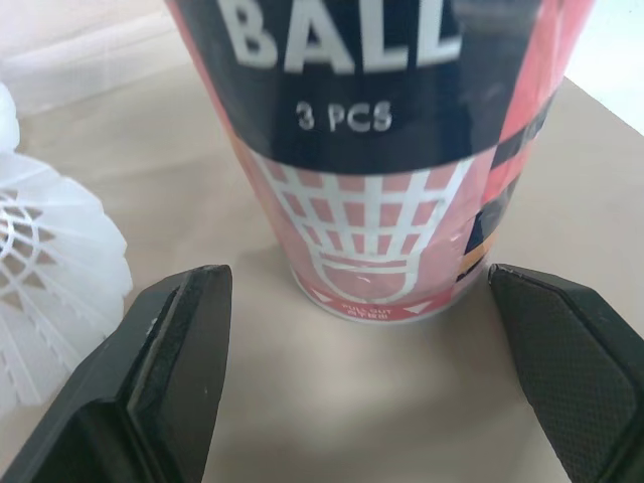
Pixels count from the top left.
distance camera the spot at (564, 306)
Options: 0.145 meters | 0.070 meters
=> 0.070 meters
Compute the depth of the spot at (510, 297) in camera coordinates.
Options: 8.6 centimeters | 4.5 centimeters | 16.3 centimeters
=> 8.6 centimeters
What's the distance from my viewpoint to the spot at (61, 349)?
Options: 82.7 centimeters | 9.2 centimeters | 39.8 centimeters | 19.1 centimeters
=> 9.2 centimeters
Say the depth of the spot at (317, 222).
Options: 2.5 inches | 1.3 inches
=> 2.5 inches
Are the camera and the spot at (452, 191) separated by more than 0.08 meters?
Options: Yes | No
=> No
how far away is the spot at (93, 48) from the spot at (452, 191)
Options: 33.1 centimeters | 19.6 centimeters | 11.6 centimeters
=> 19.6 centimeters
